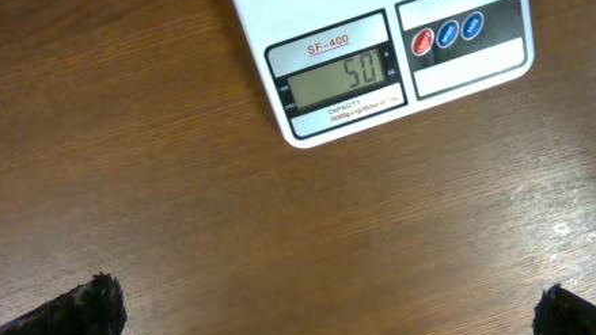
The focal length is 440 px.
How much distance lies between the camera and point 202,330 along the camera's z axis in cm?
30.9

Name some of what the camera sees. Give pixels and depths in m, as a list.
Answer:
- table (174, 246): 0.290 m

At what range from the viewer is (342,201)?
282 millimetres

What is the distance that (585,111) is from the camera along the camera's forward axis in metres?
0.266

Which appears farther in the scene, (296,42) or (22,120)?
(22,120)

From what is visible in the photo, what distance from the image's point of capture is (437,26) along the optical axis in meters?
0.232

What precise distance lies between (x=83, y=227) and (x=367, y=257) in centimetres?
18.0

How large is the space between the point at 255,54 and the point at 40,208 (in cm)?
16.5

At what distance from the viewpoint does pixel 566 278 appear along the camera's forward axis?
30.1cm

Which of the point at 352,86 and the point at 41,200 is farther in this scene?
the point at 41,200

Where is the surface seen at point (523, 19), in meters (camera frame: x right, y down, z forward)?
(0.125, -0.082, 0.232)

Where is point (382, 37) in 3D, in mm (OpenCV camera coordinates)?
(46, -70, 233)

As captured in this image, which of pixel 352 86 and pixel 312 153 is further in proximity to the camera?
pixel 312 153

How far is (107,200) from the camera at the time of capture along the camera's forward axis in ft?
0.921

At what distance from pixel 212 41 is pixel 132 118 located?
66mm

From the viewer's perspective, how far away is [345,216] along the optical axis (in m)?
0.286

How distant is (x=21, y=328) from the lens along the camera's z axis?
0.238 ft

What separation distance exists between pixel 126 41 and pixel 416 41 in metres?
0.161
